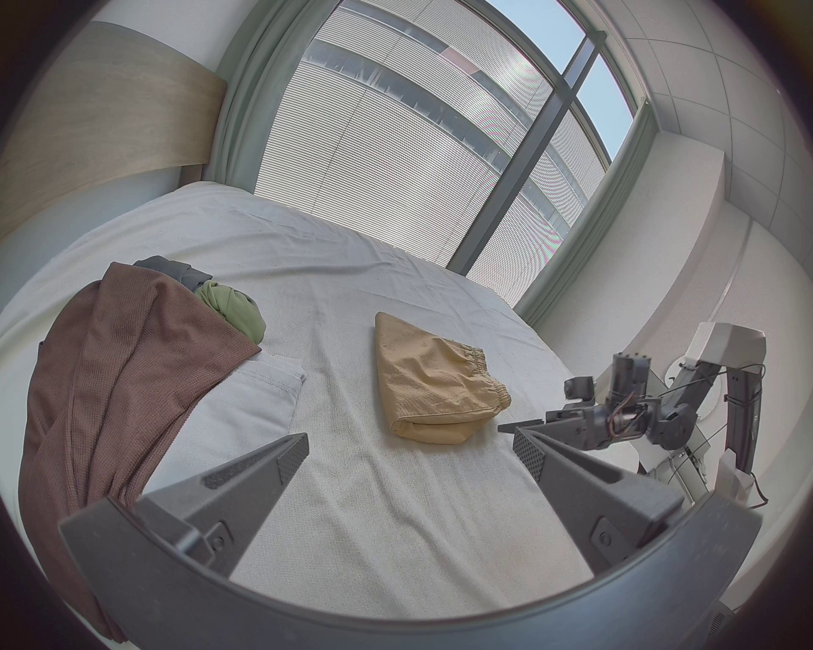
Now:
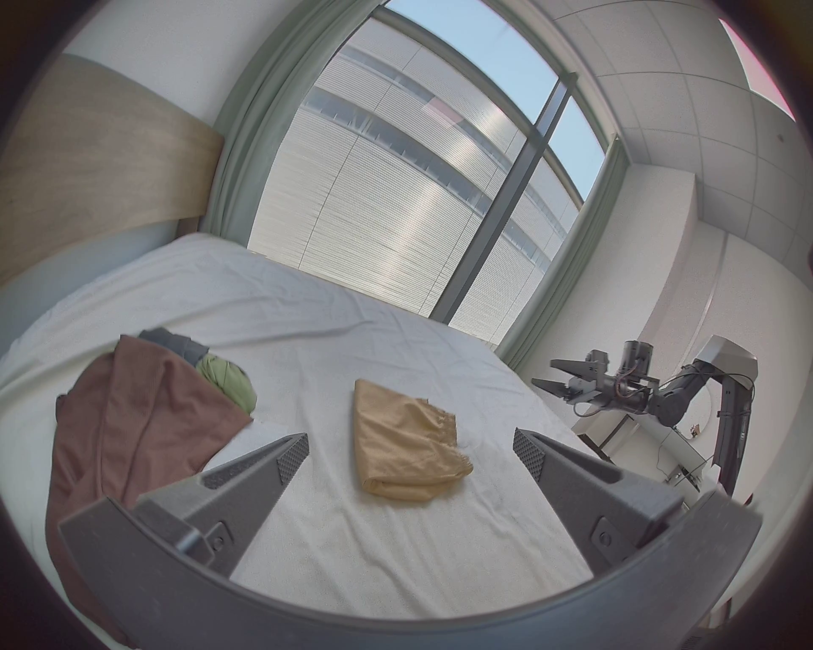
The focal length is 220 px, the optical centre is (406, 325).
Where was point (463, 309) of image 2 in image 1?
[477, 268]
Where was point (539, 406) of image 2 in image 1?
[558, 363]
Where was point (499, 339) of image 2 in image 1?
[514, 300]
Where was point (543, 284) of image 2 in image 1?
[560, 248]
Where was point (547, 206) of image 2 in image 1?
[568, 168]
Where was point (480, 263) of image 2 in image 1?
[497, 220]
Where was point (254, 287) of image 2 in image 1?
[262, 231]
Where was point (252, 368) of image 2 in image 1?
[261, 298]
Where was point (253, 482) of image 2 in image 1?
on the gripper
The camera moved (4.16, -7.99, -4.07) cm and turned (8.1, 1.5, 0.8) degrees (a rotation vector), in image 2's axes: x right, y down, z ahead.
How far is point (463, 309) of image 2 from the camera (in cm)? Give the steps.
Match in image 1: (477, 268)
Lens distortion: small
Corrected for the turn = (477, 268) rotated by (-8.1, -1.5, -0.8) degrees = (468, 300)
Parallax in y = 300 - 309 = -9 px, too small to triangulate
Depth ≈ 166.2 cm
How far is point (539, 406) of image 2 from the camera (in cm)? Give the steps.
Match in image 1: (558, 363)
Lens distortion: too large to triangulate
Depth ≈ 103.5 cm
